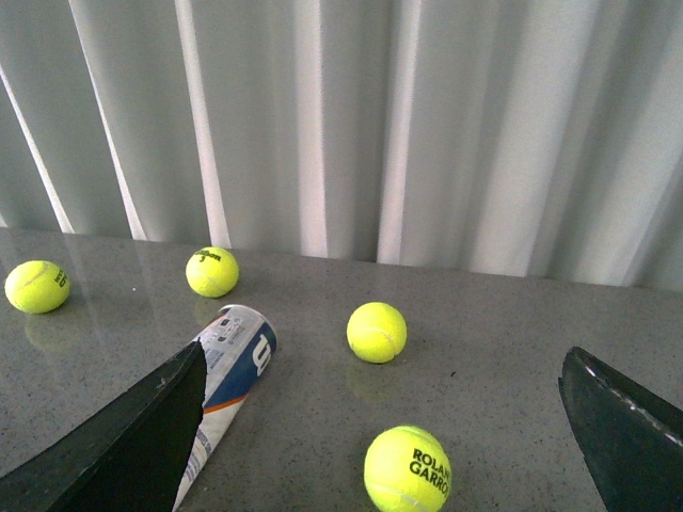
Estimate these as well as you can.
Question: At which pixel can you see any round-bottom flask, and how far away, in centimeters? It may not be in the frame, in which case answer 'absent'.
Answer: absent

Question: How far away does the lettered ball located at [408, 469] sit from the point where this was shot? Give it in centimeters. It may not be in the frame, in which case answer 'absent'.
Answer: 30.2 cm.

